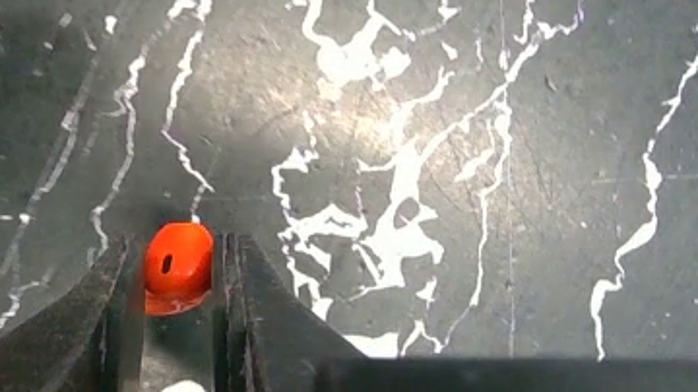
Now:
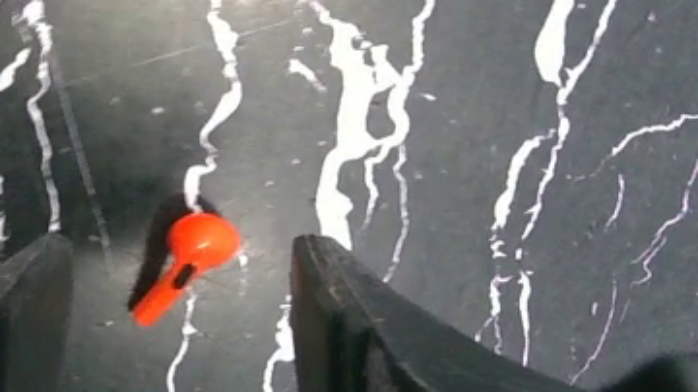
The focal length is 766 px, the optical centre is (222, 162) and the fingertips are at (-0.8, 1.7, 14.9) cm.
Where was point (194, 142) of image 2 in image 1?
[608, 260]
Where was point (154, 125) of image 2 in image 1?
[576, 236]
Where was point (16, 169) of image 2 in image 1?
[456, 245]
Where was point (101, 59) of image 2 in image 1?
[546, 172]
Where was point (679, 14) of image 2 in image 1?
out of view
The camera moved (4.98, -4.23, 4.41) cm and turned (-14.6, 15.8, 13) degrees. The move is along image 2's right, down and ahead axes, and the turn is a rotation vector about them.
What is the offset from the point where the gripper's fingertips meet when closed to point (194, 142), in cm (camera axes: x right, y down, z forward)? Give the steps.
In image 1: (608, 260)
Lens distortion: small
Corrected for the turn = (608, 260) rotated by (14.6, -15.8, -13) degrees = (363, 4)
Shift in x = 363 - 194 = 169 px
Pixels from centre = 363 - 222 = 141 px
Depth = (focal length · move right - pixels from centre · move ahead) / shift = (766 · 4.98 - 141 · 4.41) / 169 = (3814.68 - 621.81) / 169 = 3192.87 / 169 = 18.9 cm
Right of the camera = (x - centre x) · depth / focal length = (194 - 222) · 18.9 / 766 = -0.7 cm
Down from the camera = (y - centre y) · depth / focal length = (142 - 162) · 18.9 / 766 = -0.5 cm
Offset = (right, down, depth) - fingertips = (-0.7, -0.5, 18.9) - (-0.8, 1.7, 14.9) = (0.1, -2.2, 4.0) cm
Would closing now pinch that exact spot? no
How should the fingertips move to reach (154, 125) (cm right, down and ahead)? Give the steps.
In image 1: (576, 236)
Lens distortion: small
Corrected for the turn = (576, 236) rotated by (14.6, -15.8, -13) degrees = (334, -12)
Shift in x = 334 - 154 = 180 px
Pixels from centre = 334 - 222 = 112 px
Depth = (focal length · move right - pixels from centre · move ahead) / shift = (766 · 4.98 - 112 · 4.41) / 180 = (3814.68 - 493.92) / 180 = 3320.76 / 180 = 18.4 cm
Right of the camera = (x - centre x) · depth / focal length = (154 - 222) · 18.4 / 766 = -1.6 cm
Down from the camera = (y - centre y) · depth / focal length = (125 - 162) · 18.4 / 766 = -0.9 cm
Offset = (right, down, depth) - fingertips = (-1.6, -0.9, 18.4) - (-0.8, 1.7, 14.9) = (-0.8, -2.6, 3.5) cm
Would closing now pinch that exact spot? no
